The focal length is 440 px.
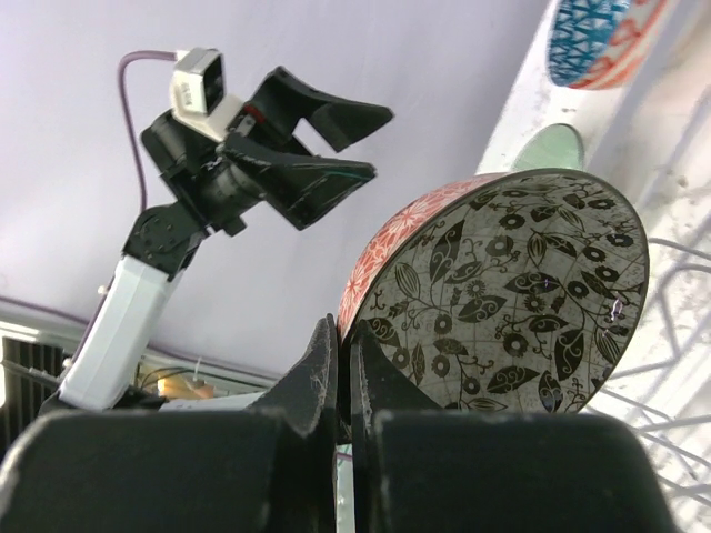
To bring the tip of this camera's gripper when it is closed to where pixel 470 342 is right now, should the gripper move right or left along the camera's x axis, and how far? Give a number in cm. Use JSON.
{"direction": "right", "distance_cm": 5.2}

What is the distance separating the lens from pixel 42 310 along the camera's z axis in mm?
832

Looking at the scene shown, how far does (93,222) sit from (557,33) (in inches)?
29.26

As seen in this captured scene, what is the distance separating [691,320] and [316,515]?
0.918ft

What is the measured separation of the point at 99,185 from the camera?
2.356 feet

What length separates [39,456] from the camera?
0.032 meters

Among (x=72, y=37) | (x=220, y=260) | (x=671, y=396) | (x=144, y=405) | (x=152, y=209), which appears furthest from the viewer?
(x=220, y=260)

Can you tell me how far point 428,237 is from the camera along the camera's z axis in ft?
0.541

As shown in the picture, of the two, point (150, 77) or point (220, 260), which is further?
point (220, 260)

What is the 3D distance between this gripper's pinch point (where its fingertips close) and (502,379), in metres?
0.077

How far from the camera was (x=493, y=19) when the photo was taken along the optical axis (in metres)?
0.614

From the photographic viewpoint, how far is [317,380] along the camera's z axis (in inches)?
3.61

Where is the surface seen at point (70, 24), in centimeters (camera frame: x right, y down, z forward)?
(-39.9, -34.2, 60.6)

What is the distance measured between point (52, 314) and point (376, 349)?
940mm

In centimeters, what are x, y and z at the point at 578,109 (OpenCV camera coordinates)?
(22.2, -15.6, 42.6)

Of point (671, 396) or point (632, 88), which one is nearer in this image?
point (632, 88)

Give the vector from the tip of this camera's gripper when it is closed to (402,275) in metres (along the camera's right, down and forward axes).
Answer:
(0.021, -0.017, 0.021)

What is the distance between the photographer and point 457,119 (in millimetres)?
678

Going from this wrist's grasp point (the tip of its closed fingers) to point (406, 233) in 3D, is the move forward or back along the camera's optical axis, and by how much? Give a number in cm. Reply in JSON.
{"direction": "back", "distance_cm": 2.8}

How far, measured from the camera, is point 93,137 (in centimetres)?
68.0

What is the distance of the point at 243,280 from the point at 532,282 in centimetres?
68.9

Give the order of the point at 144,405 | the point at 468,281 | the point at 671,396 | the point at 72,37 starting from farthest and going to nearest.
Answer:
1. the point at 72,37
2. the point at 144,405
3. the point at 671,396
4. the point at 468,281

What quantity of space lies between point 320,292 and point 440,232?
665 millimetres

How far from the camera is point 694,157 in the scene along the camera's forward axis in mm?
280

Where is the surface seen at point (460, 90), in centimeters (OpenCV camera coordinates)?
(16.3, -27.0, 65.9)

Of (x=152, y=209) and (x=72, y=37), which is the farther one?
(x=72, y=37)

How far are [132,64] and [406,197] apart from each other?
1.518ft
